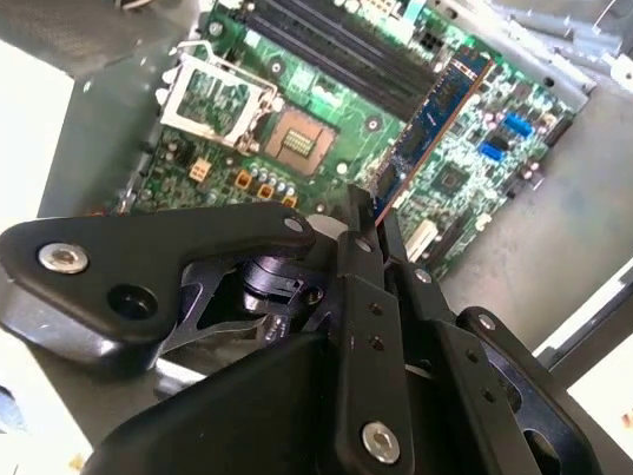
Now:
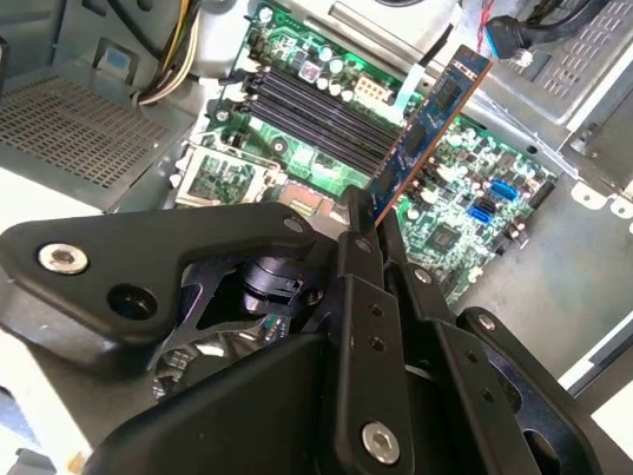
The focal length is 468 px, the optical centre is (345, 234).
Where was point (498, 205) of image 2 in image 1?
[510, 143]
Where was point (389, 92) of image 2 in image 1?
[398, 4]
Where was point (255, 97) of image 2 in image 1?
[251, 6]
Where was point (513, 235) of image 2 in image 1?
[526, 176]
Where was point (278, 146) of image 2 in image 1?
[276, 67]
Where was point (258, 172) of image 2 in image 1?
[253, 95]
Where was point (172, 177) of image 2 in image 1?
[158, 91]
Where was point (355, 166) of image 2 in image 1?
[359, 92]
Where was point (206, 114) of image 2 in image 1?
[198, 29]
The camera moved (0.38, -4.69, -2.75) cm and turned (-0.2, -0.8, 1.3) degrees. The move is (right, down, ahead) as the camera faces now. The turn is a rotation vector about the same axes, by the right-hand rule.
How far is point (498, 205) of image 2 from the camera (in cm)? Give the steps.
Same point in image 1: (510, 143)
Lens distortion: small
With the camera's turn undone = (510, 143) rotated by (0.2, 0.8, -1.3) degrees = (515, 137)
Disparity in y = 137 - 205 = -68 px
Pixels from centre = 137 - 234 = -97 px
Depth = (focal length * move down - pixels from centre * move ahead) / disparity = (468 * (-4.69) - (-97) * (-2.75)) / (-68) = (-2194.92 - 266.75) / (-68) = -2461.67 / (-68) = 36.2 cm
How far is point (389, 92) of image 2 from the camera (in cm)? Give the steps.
Same point in image 1: (398, 4)
Lens distortion: small
With the camera's turn undone = (398, 4) rotated by (0.2, 0.8, -1.3) degrees = (399, 0)
Disparity in y = 0 - 92 = -92 px
Pixels from centre = 0 - 234 = -234 px
Depth = (focal length * move down - pixels from centre * move ahead) / disparity = (468 * (-4.69) - (-234) * (-2.75)) / (-92) = (-2194.92 - 643.5) / (-92) = -2838.42 / (-92) = 30.9 cm
